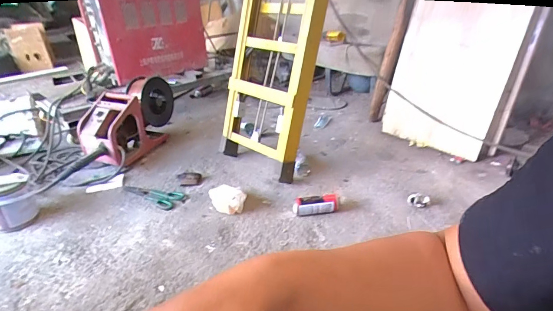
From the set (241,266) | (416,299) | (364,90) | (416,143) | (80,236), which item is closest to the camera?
(241,266)

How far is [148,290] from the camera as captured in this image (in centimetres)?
98.2

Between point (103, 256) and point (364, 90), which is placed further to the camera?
point (364, 90)

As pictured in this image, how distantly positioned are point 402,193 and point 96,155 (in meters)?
1.36

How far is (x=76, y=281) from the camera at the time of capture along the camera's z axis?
102.3 cm

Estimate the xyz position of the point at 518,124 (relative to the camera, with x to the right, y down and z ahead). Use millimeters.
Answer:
(1308, -165, 1823)

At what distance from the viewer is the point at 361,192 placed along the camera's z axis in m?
1.38

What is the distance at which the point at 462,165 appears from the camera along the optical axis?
1.55 meters

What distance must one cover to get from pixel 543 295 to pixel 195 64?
2.42 metres

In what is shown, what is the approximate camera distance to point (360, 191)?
1382 millimetres

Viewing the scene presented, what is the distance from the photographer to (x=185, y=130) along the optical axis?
86.24 inches

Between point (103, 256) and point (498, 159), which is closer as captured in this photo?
point (103, 256)

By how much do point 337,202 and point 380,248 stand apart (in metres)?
1.02

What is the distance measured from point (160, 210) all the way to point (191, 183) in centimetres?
19.6

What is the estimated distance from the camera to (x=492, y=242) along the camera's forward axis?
0.810 feet

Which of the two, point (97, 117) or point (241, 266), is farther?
point (97, 117)

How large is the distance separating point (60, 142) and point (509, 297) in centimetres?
215.8

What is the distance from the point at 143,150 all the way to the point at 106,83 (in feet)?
2.48

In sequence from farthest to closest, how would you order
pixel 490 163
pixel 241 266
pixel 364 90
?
pixel 364 90 → pixel 490 163 → pixel 241 266

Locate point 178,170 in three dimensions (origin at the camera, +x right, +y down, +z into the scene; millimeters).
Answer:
(-468, 72, 1613)

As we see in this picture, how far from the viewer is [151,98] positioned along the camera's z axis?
1777 millimetres

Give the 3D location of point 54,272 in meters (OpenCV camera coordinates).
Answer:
(-0.700, 0.370, 1.062)

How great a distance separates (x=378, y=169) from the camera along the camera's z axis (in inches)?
59.26
